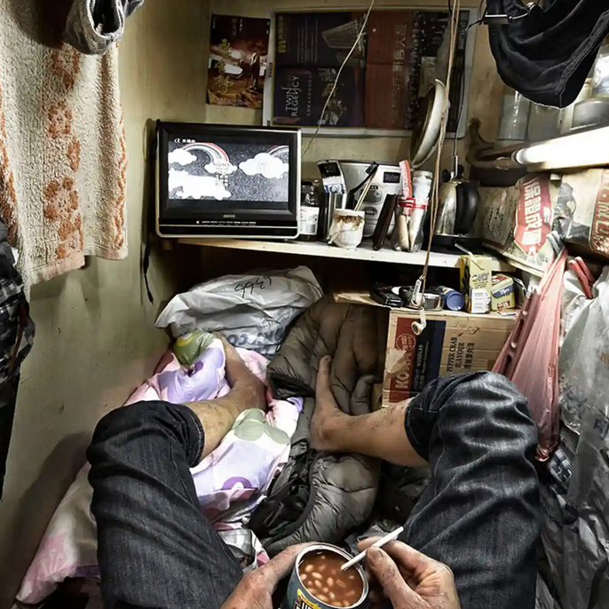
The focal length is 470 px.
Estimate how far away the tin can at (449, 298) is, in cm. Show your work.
Edges: (436, 288), (463, 309)
Actual span ≈ 10.3 cm
Span in pixels = sqrt((463 - 436)^2 + (309 - 288)^2) = 34 px
Distance from the camera = focal length * actual span / span in pixels = 470 * 10.3 / 34 = 142.4 cm
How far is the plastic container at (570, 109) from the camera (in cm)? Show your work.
Edges: (587, 79), (559, 133)
Actual span ≈ 15.2 cm
Span in pixels = sqrt((587 - 559)^2 + (133 - 79)^2) = 61 px
Distance from the camera = focal length * actual span / span in pixels = 470 * 15.2 / 61 = 117.1 cm
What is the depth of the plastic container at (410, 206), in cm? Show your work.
Edges: (417, 170), (406, 251)
Actual span ≈ 25.9 cm
Span in pixels = sqrt((417 - 406)^2 + (251 - 170)^2) = 82 px
Distance from the camera = focal length * actual span / span in pixels = 470 * 25.9 / 82 = 148.5 cm
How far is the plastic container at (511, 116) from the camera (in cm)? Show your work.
Edges: (514, 90), (507, 145)
Actual span ≈ 19.3 cm
Span in pixels = sqrt((514 - 507)^2 + (145 - 90)^2) = 55 px
Distance from the camera = focal length * actual span / span in pixels = 470 * 19.3 / 55 = 164.9 cm
